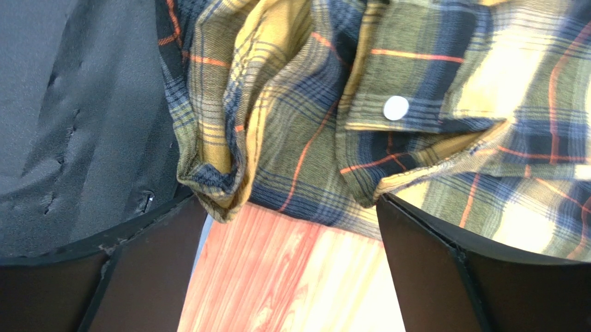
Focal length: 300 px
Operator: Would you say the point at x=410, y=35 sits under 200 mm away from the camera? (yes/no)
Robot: Yes
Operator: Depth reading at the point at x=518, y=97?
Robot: 173 mm
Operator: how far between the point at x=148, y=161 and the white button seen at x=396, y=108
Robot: 125 mm
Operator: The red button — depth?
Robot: No red button in view
